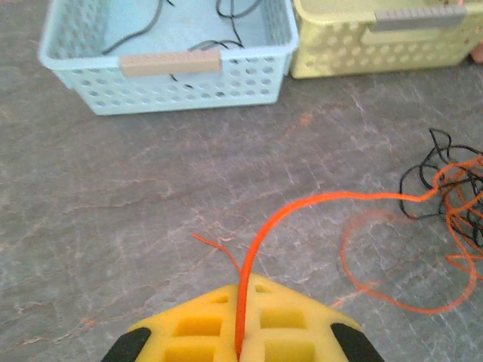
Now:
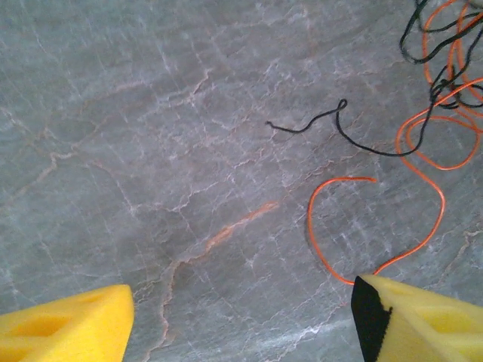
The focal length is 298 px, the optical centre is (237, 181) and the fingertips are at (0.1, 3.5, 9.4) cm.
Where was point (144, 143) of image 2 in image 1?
[277, 232]
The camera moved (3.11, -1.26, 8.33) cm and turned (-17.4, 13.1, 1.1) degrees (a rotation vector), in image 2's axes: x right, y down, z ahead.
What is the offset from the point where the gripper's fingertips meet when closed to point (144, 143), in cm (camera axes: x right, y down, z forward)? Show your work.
In image 1: (277, 232)
Lens distortion: small
Without the rotation = (277, 232) rotated by (17.4, -13.1, -1.1) degrees = (208, 140)
Shift in x = 208 − 144 = 64 px
Pixels from centre = 208 − 237 = -29 px
Depth = (focal length × move right − pixels from centre × move ahead) ÷ shift = (298 × 3.11 − (-29) × 8.33) ÷ 64 = (926.78 − (-241.57)) ÷ 64 = 1168.35 ÷ 64 = 18.3 cm
Right of the camera = (x − centre x) × depth ÷ focal length = (144 − 237) × 18.3 ÷ 298 = -5.7 cm
Down from the camera = (y − centre y) × depth ÷ focal length = (143 − 181) × 18.3 ÷ 298 = -2.3 cm
Offset = (right, down, depth) − fingertips = (-5.7, -2.3, 18.3) − (0.1, 3.5, 9.4) = (-5.8, -5.8, 8.9) cm
Between the fingers? no
